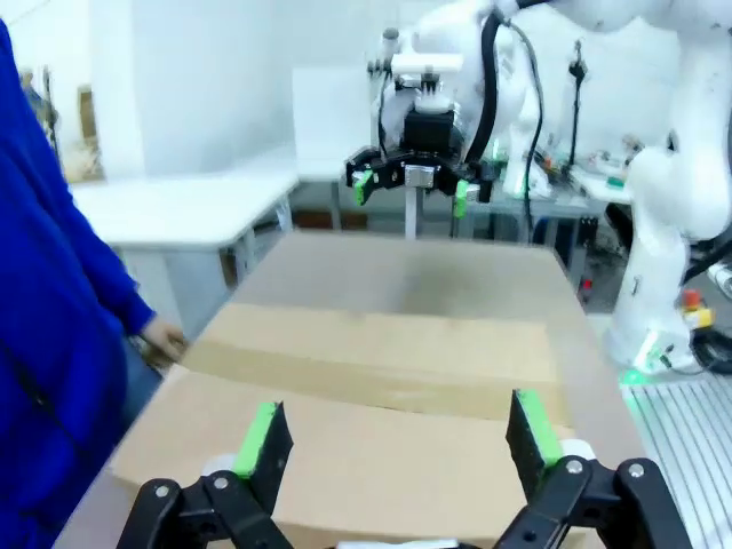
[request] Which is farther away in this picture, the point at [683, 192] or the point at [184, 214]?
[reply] point at [184, 214]
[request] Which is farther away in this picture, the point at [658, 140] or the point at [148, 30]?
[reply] point at [658, 140]
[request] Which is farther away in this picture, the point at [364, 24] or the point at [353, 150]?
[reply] point at [364, 24]
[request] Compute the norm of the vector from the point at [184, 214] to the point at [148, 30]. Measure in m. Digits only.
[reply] 1.28
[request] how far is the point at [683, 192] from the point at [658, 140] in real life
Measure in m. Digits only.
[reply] 3.38
